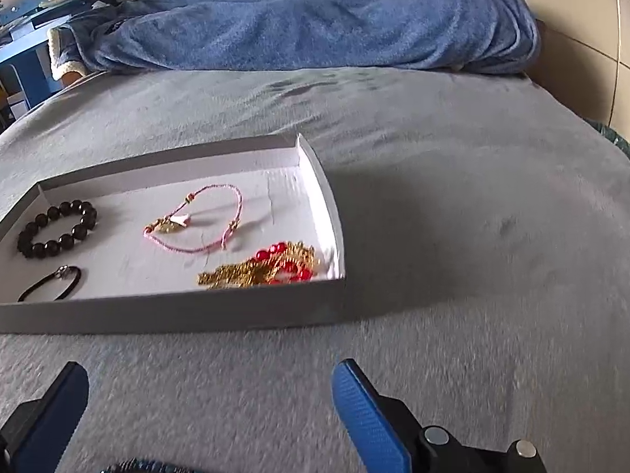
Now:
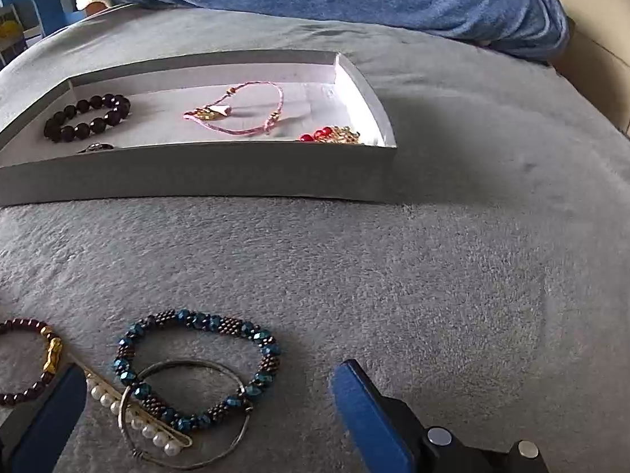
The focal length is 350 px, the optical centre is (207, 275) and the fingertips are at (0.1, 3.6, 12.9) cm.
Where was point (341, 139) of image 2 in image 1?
[295, 257]
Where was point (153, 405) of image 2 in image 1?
out of view
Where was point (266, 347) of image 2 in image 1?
out of view
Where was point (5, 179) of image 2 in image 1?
out of view
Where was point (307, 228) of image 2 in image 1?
[258, 365]
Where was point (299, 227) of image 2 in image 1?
[251, 364]
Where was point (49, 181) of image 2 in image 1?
[22, 318]
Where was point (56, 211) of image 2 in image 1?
[32, 345]
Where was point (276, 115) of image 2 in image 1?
[235, 224]
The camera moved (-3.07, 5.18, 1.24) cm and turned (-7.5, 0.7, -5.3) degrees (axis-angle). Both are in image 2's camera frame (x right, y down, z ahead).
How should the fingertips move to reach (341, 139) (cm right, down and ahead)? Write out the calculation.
Same point in image 1: (295, 257)
Lens distortion: too large to triangulate
Depth by eye ≈ 19.8 cm
Right of the camera ≈ 8.5 cm
Down from the camera ≈ -8.6 cm
Offset = (right, down, depth) − fingertips = (8.5, -8.6, 19.8) − (0.1, 3.6, 12.9) = (8.4, -12.2, 6.9) cm
Is that point where the fingertips would close? no
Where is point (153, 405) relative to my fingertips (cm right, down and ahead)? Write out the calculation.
Same point in image 1: out of view, so can't triangulate
Depth by eye ≈ 12.5 cm
Right of the camera ≈ -2.0 cm
Down from the camera ≈ 4.9 cm
Offset = (right, down, depth) − fingertips = (-2.0, 4.9, 12.5) − (0.1, 3.6, 12.9) = (-2.1, 1.3, -0.4) cm
Is that point where the fingertips would close? maybe
